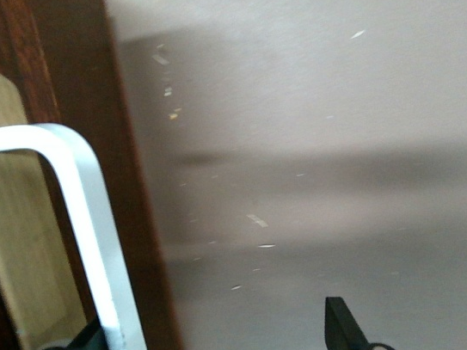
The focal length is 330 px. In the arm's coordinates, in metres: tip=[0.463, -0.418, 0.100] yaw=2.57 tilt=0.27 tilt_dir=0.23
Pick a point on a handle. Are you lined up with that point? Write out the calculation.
Handle: at (89, 233)
Going straight down, the gripper lands at: (259, 226)
Error right in the picture ≈ -0.038 m
Error up in the picture ≈ 0.057 m, ignoring height (the point only appears below the landing spot because of the viewpoint)
Picture right, in the arm's axes = (cos(yaw), sin(yaw)) = (cos(2.57), sin(2.57)) = (-0.841, 0.541)
Picture up, in the arm's axes = (-sin(yaw), cos(yaw)) = (-0.541, -0.841)
Move = error right × picture right + error up × picture up = -0.038 × (-0.841, 0.541) + 0.057 × (-0.541, -0.841) = (0.001, -0.068) m
Goal = tip + move = (0.463, -0.418) + (0.001, -0.068) = (0.464, -0.486) m
Length of the move = √(0.001² + (-0.068)²) = 0.068 m
Lined up (within 0.02 m)? 0.068 ≥ 0.02, so no
